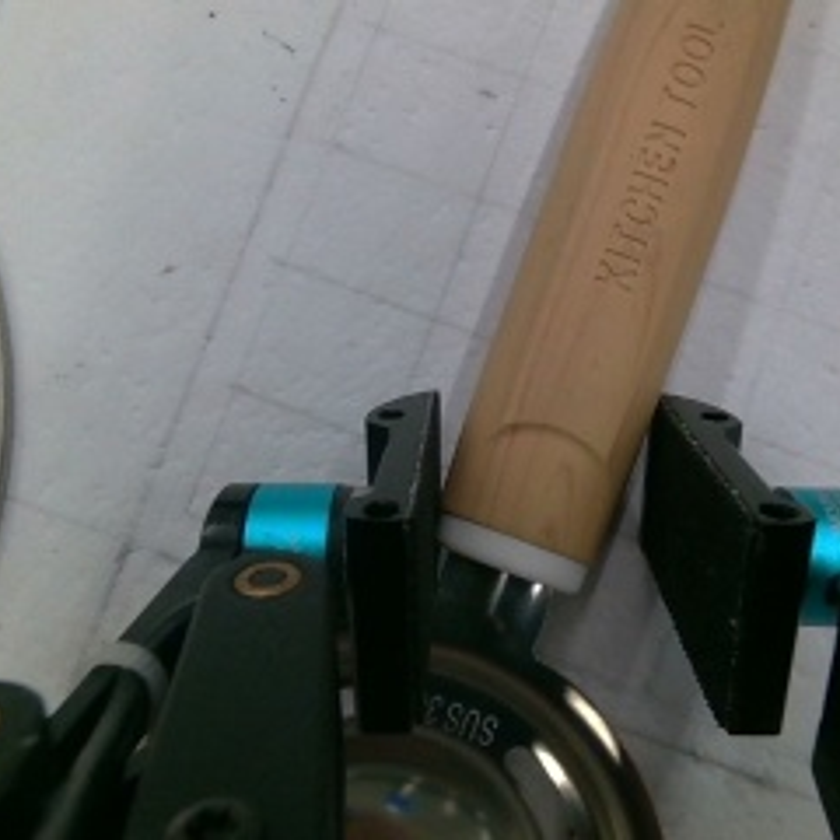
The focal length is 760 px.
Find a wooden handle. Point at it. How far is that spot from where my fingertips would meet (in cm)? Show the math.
Where the fingertips would meet: pixel (537, 470), depth ≈ 11.4 cm
Wooden handle: pixel (670, 99), depth ≈ 9.6 cm
Ahead = object depth − fingertip depth = 9.6 − 11.4 = -1.8 cm
Right of the fingertips ≈ 1.5 cm
Down from the fingertips ≈ -4.8 cm
Distance = √(ahead² + right² + down²) = √((-1.8)² + 1.5² + (-4.8)²) = 5.3 cm
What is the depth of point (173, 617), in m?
0.068
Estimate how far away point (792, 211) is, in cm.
11.2
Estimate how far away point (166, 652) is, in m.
0.065
